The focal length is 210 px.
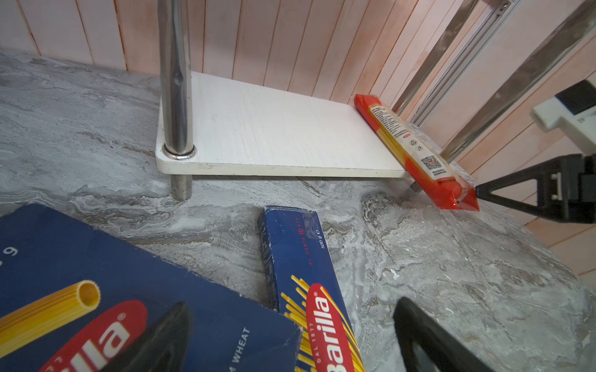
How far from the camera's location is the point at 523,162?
0.588m

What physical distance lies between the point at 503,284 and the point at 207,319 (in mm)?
478

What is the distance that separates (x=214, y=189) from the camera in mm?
278

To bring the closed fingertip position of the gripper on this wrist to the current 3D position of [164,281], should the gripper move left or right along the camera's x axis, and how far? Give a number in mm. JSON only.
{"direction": "left", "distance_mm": 79}

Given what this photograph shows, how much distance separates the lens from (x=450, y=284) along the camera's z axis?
0.312 m

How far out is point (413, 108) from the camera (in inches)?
30.86

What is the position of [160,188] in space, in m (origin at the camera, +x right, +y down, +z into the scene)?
(-0.158, -0.004, 0.251)

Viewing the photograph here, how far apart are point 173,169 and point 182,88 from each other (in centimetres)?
7.5

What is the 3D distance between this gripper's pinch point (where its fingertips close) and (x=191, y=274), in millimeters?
77

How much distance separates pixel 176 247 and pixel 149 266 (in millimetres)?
86

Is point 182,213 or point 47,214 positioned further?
point 182,213

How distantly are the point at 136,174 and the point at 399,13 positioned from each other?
0.673 metres

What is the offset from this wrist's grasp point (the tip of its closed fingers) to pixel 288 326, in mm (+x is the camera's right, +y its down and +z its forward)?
(-2, 31, 41)

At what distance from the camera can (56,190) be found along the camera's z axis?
21.1cm

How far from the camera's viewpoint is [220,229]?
244 millimetres

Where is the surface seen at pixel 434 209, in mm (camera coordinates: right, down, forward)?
(296, 33, 433)

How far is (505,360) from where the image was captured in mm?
262

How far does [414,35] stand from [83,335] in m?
0.815

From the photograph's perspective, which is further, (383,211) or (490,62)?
(490,62)

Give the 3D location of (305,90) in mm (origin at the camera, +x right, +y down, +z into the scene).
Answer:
(38, -265, 581)

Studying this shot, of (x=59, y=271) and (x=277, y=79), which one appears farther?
(x=277, y=79)

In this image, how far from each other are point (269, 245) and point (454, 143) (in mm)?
390

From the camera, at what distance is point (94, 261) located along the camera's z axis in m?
0.128

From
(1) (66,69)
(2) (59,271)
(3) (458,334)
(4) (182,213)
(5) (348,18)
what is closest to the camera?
(2) (59,271)

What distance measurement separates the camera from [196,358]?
11.3 centimetres

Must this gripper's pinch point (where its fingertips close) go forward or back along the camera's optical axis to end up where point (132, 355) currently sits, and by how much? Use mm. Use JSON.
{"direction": "back", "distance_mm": 30}

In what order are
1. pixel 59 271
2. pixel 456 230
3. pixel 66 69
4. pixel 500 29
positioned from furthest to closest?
pixel 500 29 → pixel 456 230 → pixel 66 69 → pixel 59 271
